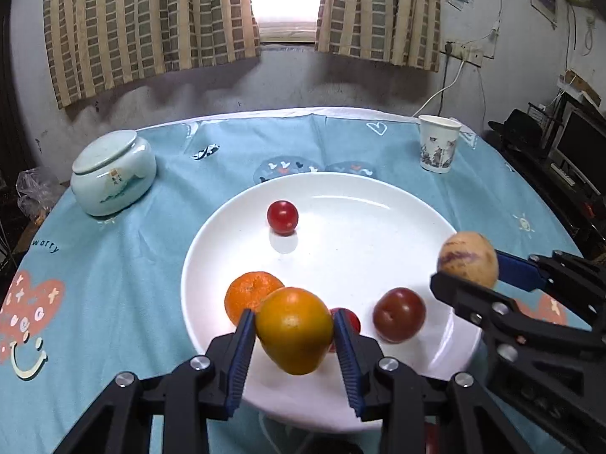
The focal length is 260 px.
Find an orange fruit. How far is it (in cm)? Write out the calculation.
Position in the image: (250, 288)
Opposite edges: (225, 310), (270, 273)
Size in the image = sqrt((270 - 225)**2 + (310 - 273)**2) = 58 px
Physical size ~ 4.0 cm
Depth = focal length * physical size / size in the image = 260 * 4.0 / 58 = 17.9 cm
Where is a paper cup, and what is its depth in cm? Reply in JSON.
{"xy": [439, 133], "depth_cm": 30.9}
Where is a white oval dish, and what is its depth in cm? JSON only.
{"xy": [364, 237], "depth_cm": 25.5}
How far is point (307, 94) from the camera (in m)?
0.865
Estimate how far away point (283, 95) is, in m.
0.860
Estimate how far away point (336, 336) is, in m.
0.108
